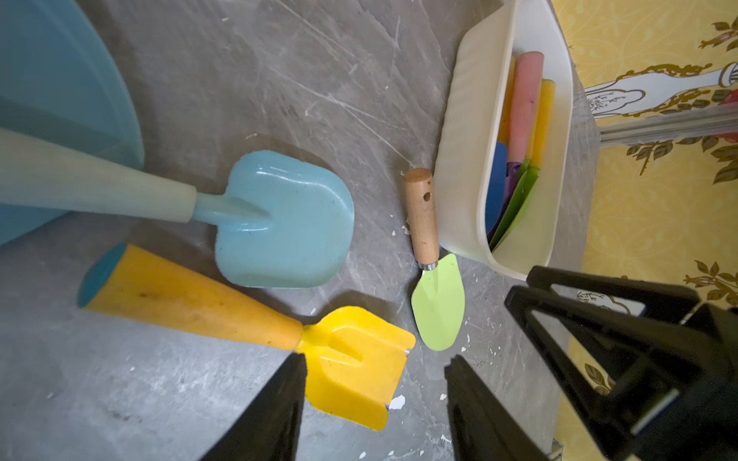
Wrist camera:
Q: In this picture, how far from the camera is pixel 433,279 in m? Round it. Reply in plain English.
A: Pixel 433,279 has a depth from the camera of 0.25 m.
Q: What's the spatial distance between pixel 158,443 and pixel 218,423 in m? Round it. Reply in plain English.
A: The real-world distance between pixel 158,443 and pixel 218,423 is approximately 0.03 m.
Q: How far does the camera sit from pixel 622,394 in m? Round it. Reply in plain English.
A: By my estimate, pixel 622,394 is 0.12 m from the camera.
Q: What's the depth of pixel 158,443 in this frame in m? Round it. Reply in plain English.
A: Pixel 158,443 lies at roughly 0.13 m from the camera.
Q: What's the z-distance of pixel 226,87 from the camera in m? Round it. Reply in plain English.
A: Seen from the camera, pixel 226,87 lies at a depth of 0.14 m.
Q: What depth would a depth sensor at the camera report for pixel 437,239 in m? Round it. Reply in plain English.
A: Looking through the camera, pixel 437,239 is about 0.23 m away.
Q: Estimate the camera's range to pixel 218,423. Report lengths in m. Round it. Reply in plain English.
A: From where the picture was taken, pixel 218,423 is about 0.15 m away.
